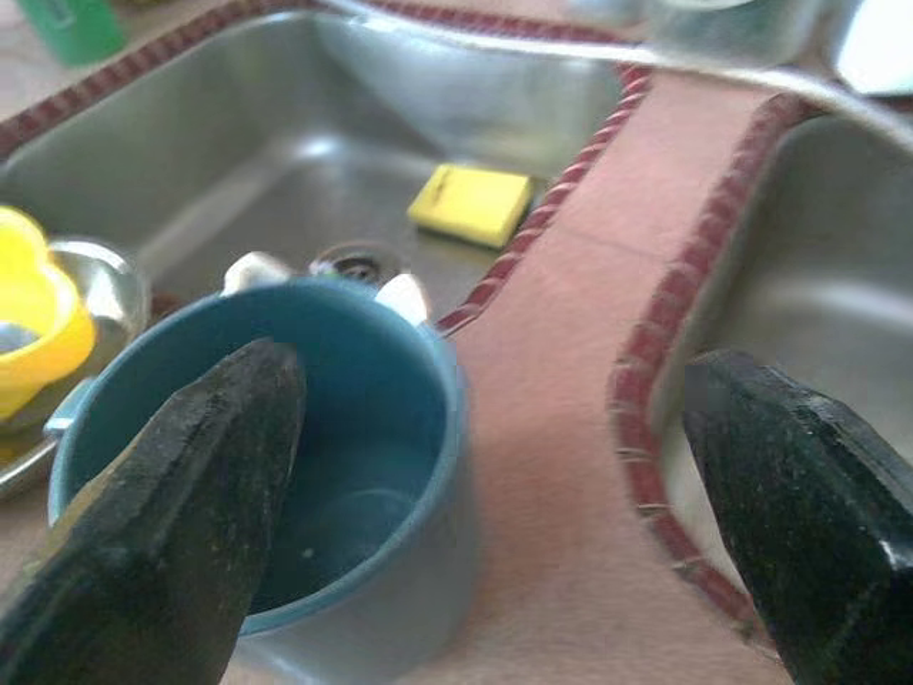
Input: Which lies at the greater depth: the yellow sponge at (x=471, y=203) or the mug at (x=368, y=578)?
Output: yellow sponge
